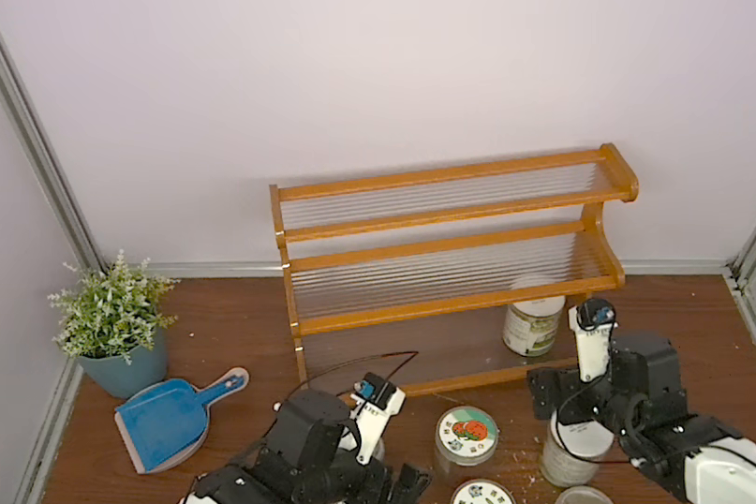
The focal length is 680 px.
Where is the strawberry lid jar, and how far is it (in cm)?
(465, 436), 91.6 cm
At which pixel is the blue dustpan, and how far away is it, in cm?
(161, 422), 102.8 cm
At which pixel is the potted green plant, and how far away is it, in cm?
(113, 318), 97.2 cm
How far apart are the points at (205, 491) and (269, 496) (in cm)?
5.7
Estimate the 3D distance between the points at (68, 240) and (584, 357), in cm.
89.6
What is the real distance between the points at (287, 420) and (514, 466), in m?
0.464
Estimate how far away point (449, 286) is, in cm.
99.8
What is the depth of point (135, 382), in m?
1.047
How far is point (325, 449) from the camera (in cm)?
64.7
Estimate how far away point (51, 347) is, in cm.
96.5
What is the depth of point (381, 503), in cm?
73.4
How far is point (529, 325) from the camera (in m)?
1.037
